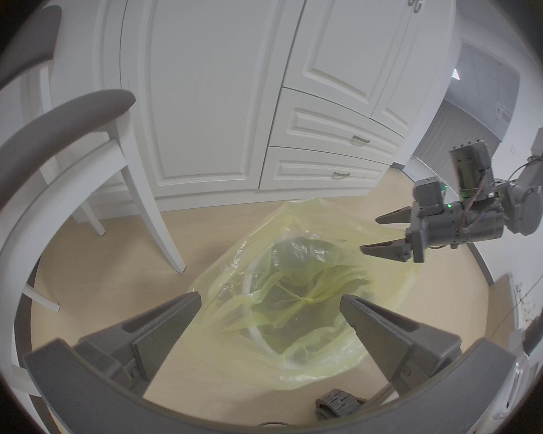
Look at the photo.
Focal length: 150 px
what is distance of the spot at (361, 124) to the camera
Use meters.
About 0.501 m from the camera.
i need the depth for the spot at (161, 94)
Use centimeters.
Maybe 25.6 cm.
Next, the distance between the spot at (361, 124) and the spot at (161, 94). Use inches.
Close to 26.1 in.
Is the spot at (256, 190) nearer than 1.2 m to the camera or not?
yes
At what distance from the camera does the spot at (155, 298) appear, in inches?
The depth is 12.9 in.
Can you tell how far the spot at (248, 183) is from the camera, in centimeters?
Maybe 56.2 cm.
